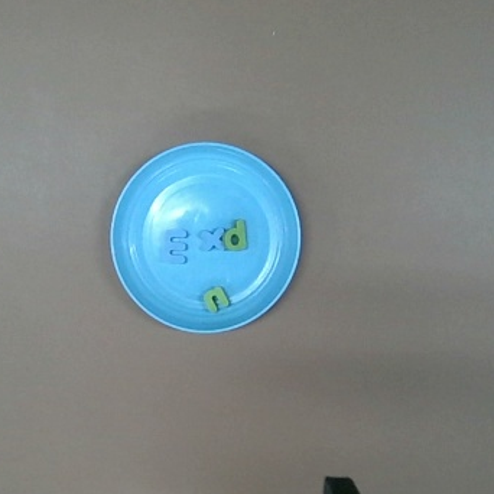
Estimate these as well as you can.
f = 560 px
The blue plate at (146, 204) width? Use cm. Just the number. 20.1
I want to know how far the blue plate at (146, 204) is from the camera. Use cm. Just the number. 59.7
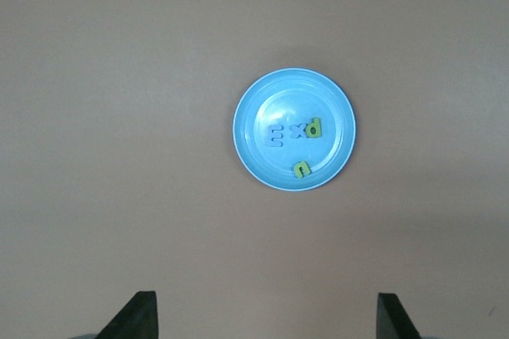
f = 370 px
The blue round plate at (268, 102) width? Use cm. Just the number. 20.2
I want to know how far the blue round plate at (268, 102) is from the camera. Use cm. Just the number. 61.6
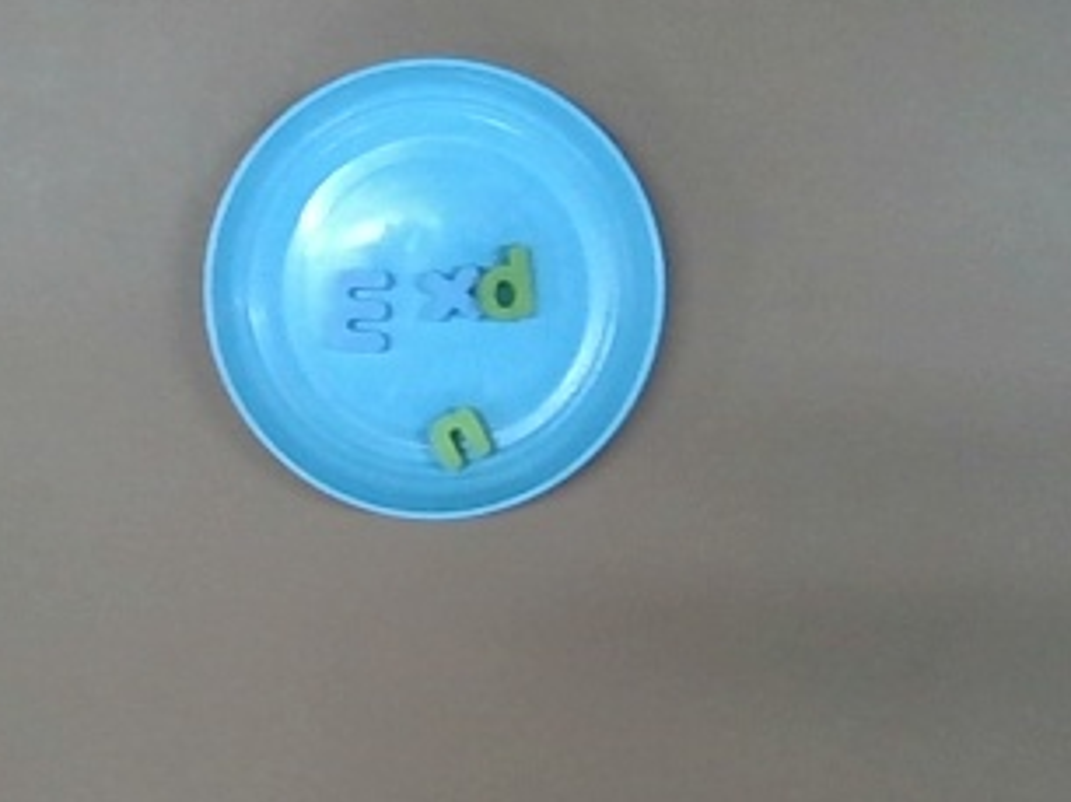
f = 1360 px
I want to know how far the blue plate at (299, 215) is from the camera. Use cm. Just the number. 60.1
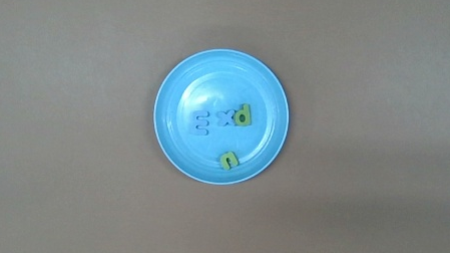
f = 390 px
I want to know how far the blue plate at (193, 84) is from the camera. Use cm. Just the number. 58.3
